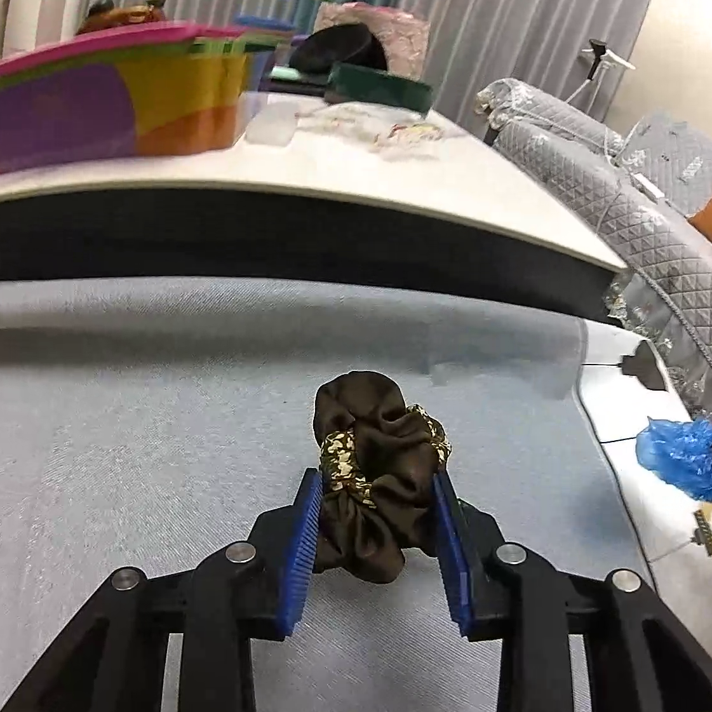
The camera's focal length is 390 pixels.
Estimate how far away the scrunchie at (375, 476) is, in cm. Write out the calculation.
True size ≈ 3.2 cm
Opposite edges: (322, 478), (433, 476)
Apparent size = √((433 − 322)² + (478 − 476)²) = 111 px
Depth = focal length × true size / apparent size = 390 × 3.2 / 111 = 11.2 cm
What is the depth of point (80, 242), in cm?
16.9
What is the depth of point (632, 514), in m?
0.21
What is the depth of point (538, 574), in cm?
6.6
